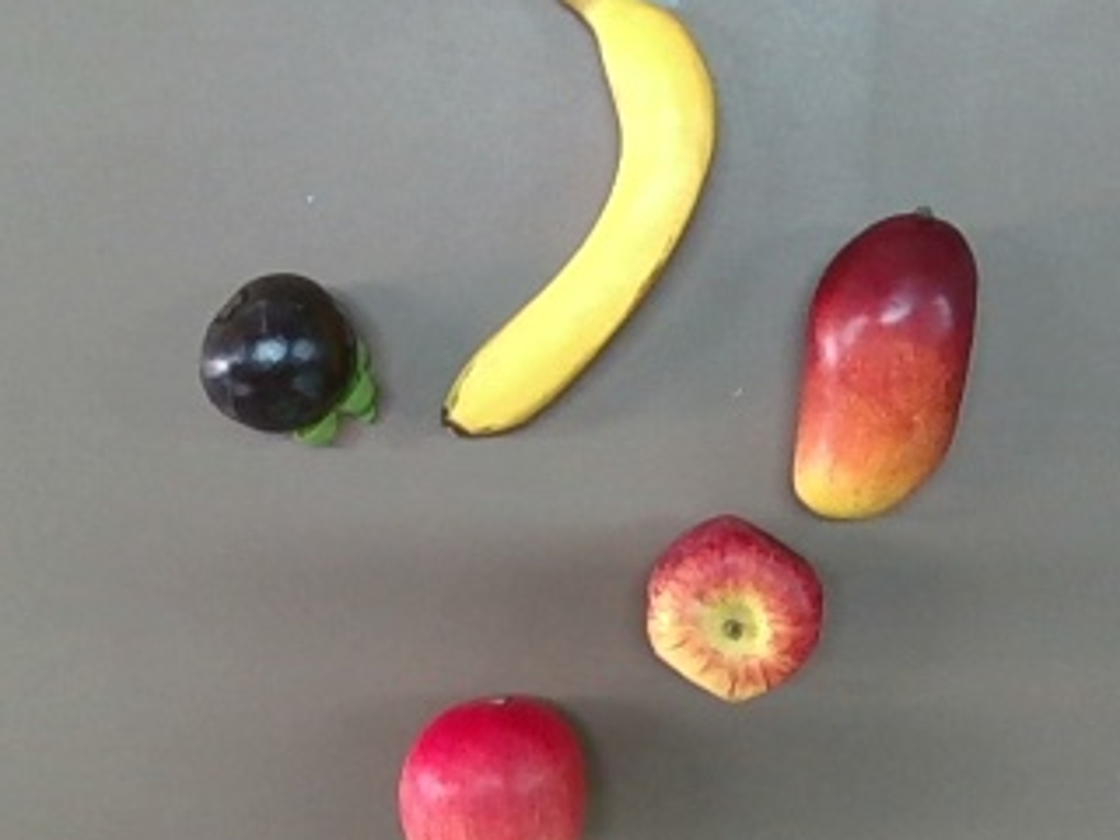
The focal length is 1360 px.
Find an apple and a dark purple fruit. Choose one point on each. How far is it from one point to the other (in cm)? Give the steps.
Apple: pixel (733, 600), depth ≈ 51.8 cm
Dark purple fruit: pixel (281, 355), depth ≈ 51.8 cm
Offset in the image plane ≈ 19.6 cm
Depth offset = 51.8 - 51.8 = 0.0 cm
Distance = √(offset in the image plane² + depth offset²) = √(19.6² + 0.0²) = 19.6 cm
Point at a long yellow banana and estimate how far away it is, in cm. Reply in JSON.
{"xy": [537, 355], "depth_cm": 52.9}
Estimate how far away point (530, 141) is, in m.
0.550
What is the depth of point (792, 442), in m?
0.566
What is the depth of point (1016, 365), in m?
0.556
